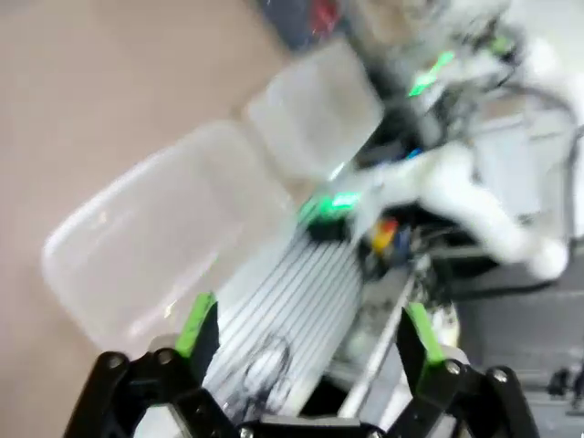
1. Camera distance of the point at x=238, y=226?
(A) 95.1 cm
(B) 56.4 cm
(B) 56.4 cm
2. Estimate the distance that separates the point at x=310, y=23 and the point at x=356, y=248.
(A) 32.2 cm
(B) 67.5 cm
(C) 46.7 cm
(B) 67.5 cm
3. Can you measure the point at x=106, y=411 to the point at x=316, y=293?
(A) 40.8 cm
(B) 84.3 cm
(B) 84.3 cm
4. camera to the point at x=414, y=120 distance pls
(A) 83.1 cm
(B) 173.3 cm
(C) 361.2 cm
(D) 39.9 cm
(B) 173.3 cm
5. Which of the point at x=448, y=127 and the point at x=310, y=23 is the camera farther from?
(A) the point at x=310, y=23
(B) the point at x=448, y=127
(B) the point at x=448, y=127
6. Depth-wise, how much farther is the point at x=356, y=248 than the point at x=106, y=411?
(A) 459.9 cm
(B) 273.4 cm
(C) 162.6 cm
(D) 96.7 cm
(D) 96.7 cm
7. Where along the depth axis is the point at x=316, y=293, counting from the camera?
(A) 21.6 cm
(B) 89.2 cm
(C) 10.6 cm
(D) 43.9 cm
(B) 89.2 cm
